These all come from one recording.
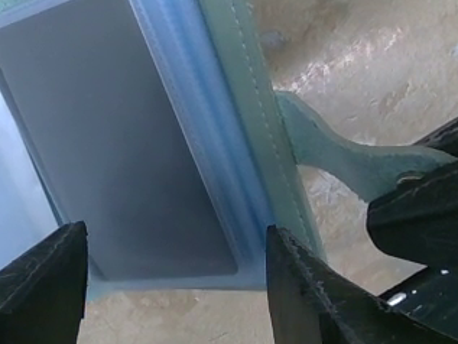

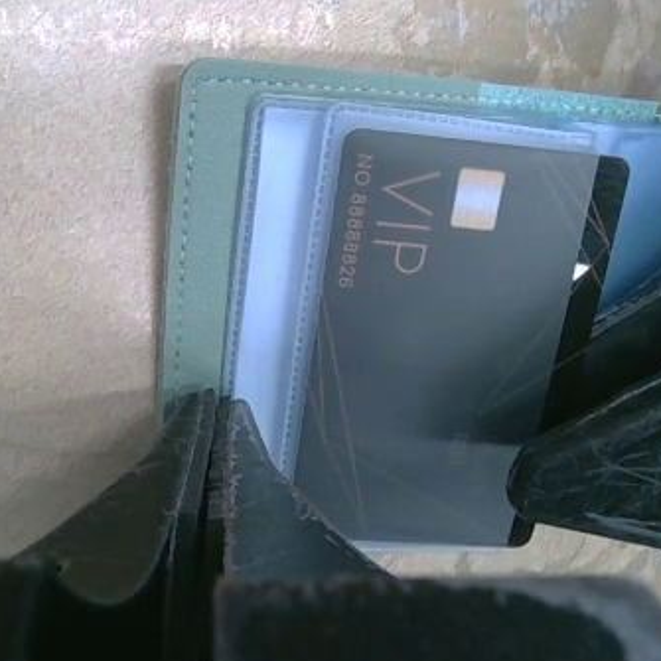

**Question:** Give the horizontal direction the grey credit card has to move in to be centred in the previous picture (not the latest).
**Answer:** Right.

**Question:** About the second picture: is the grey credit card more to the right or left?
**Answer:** Right.

